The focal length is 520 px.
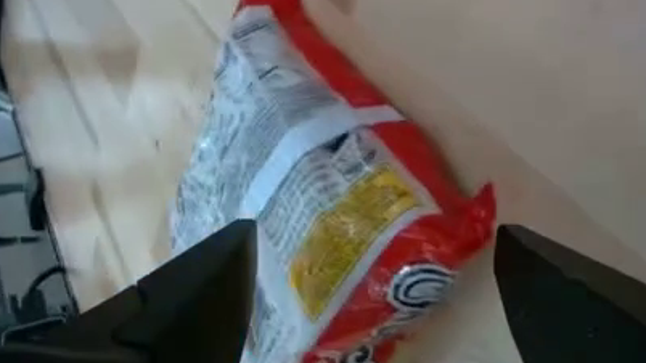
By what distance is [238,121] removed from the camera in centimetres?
14.9

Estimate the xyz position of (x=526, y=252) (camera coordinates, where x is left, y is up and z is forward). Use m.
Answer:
(-0.036, -0.012, 0.092)

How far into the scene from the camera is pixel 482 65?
125mm

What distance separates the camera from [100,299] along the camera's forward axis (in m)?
0.365

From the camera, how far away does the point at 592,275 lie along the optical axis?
80 millimetres

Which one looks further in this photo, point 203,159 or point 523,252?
point 203,159

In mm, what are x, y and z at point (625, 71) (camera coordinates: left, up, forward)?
(-59, 22, 100)

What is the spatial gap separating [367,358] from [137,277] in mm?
216

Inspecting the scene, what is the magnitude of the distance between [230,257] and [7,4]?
0.638 meters

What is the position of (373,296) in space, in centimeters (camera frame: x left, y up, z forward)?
(-1.1, -2.4, 11.2)

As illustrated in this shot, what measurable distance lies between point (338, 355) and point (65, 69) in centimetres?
37.3

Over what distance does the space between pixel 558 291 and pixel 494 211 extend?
39mm

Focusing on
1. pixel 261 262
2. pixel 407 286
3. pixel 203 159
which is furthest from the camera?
pixel 203 159

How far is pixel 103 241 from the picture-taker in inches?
13.91

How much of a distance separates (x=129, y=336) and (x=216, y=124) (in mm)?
107

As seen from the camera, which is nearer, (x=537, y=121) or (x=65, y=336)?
(x=65, y=336)

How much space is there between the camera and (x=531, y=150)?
0.383 feet

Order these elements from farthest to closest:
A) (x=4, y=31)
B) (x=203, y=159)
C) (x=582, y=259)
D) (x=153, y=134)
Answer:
(x=4, y=31)
(x=153, y=134)
(x=203, y=159)
(x=582, y=259)

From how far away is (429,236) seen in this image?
0.351 feet

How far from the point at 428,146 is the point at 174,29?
172 millimetres

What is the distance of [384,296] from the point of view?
112 mm

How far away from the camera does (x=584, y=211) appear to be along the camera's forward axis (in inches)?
4.28

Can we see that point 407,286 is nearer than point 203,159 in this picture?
Yes
